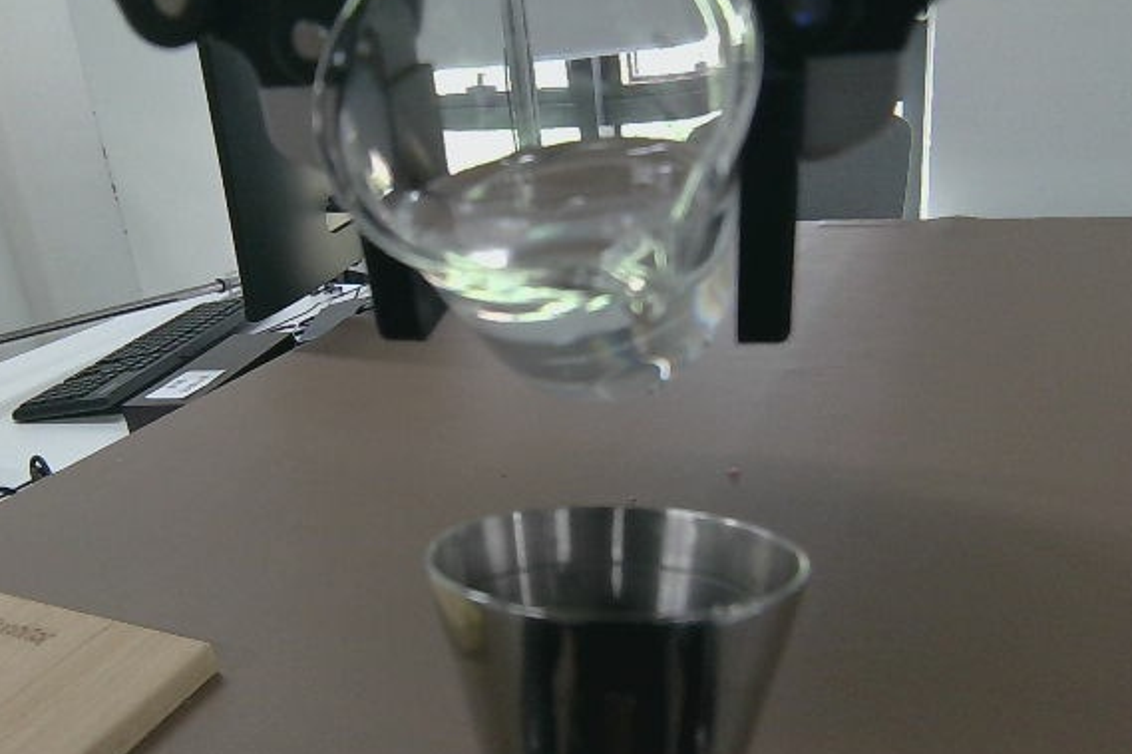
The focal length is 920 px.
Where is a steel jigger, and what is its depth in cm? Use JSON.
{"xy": [619, 671], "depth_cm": 9.8}
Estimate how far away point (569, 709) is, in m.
0.101
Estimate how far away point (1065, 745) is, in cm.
34.8
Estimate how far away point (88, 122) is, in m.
2.174
